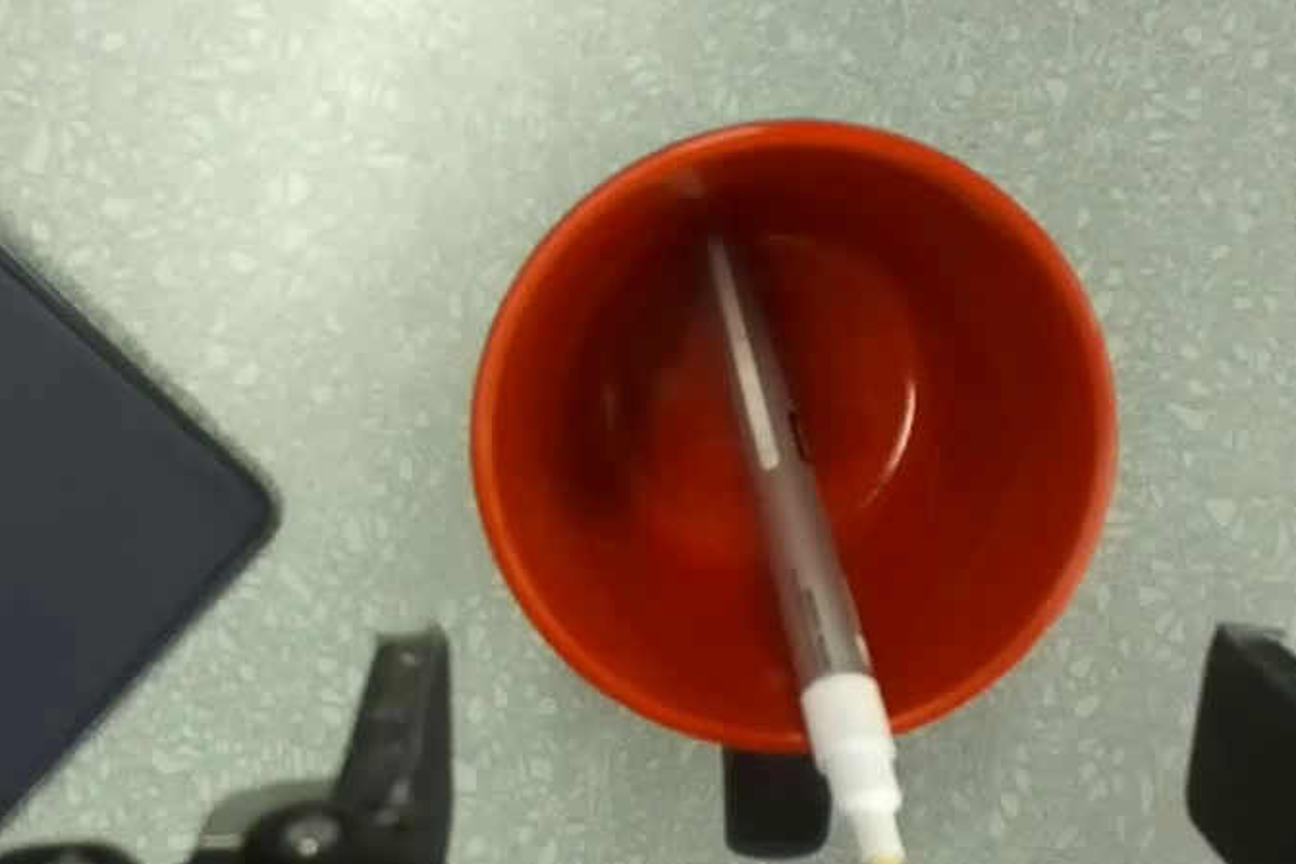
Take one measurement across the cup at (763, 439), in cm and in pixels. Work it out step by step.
Actual size ≈ 9.3 cm
Opposite edges: (475, 490), (1111, 378)
Size in pixels = √((1111 − 475)² + (490 − 378)²) = 646 px
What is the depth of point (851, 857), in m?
0.298
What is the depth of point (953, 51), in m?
0.269
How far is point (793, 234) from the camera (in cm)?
26.9
